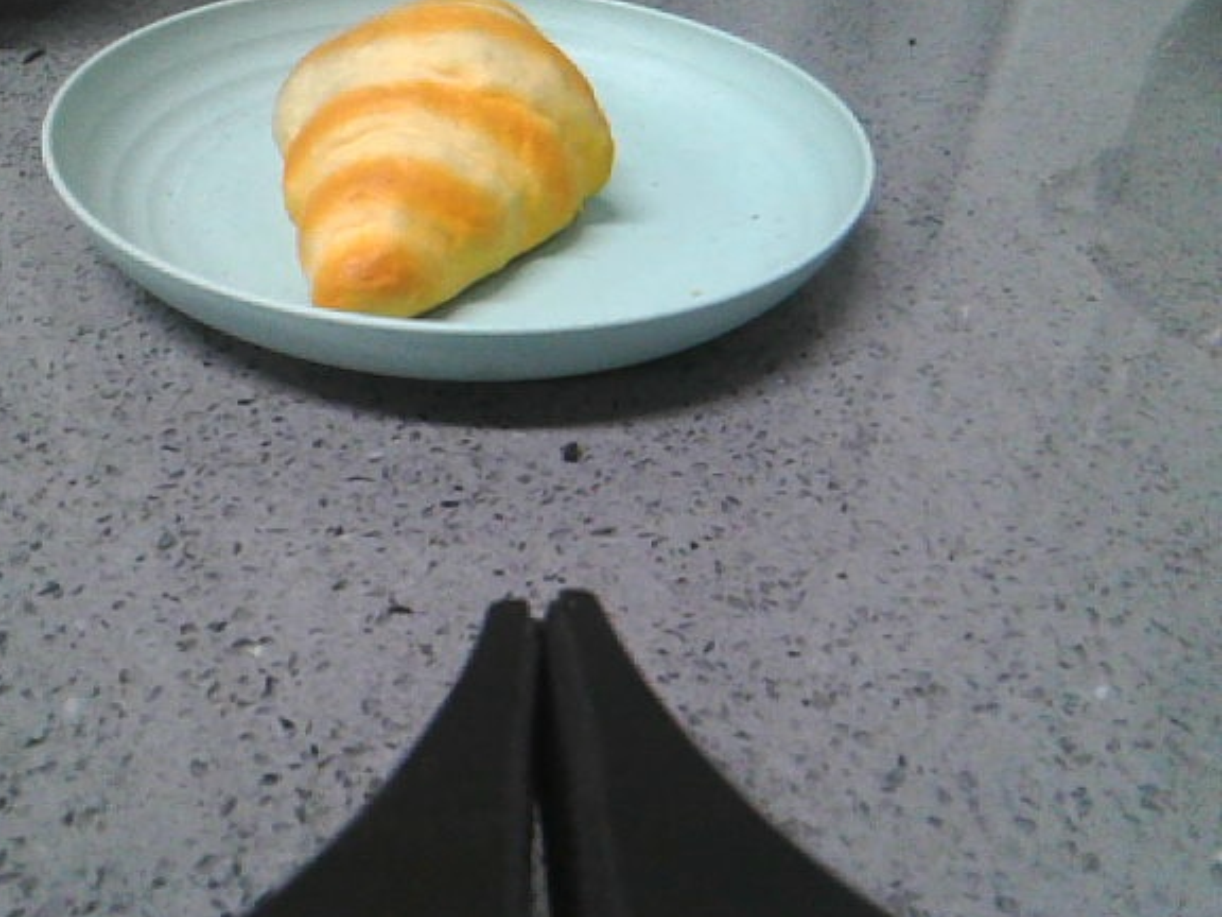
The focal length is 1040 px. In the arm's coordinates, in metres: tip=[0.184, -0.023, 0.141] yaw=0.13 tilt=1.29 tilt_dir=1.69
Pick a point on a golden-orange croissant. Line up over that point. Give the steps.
Golden-orange croissant: at (440, 147)
Spot straight below the gripper: (552, 860)
Error right in the image ≈ -0.022 m
Error up in the image ≈ 0.141 m
Image right, in the arm's axes = (cos(yaw), sin(yaw)) = (cos(0.13), sin(0.13)) = (0.992, 0.130)
Image up, in the arm's axes = (-sin(yaw), cos(yaw)) = (-0.130, 0.992)
Move = error right × image right + error up × image up = -0.022 × (0.992, 0.130) + 0.141 × (-0.130, 0.992) = (-0.040, 0.137) m
Goal = tip + move = (0.184, -0.023) + (-0.040, 0.137) = (0.144, 0.114) m
Length of the move = √((-0.040)² + 0.137²) = 0.143 m
Lined up before moving (within 0.02 m)? 0.143 ≥ 0.02, so no
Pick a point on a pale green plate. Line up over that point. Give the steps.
Pale green plate: at (756, 183)
Spot straight below the gripper: (552, 860)
Error right in the image ≈ 0.061 m
Error up in the image ≈ 0.193 m
Image right, in the arm's axes = (cos(yaw), sin(yaw)) = (cos(0.13), sin(0.13)) = (0.992, 0.130)
Image up, in the arm's axes = (-sin(yaw), cos(yaw)) = (-0.130, 0.992)
Move = error right × image right + error up × image up = 0.061 × (0.992, 0.130) + 0.193 × (-0.130, 0.992) = (0.035, 0.199) m
Goal = tip + move = (0.184, -0.023) + (0.035, 0.199) = (0.219, 0.176) m
Length of the move = √(0.035² + 0.199²) = 0.202 m
Lined up before moving (within 0.02 m)? 0.202 ≥ 0.02, so no
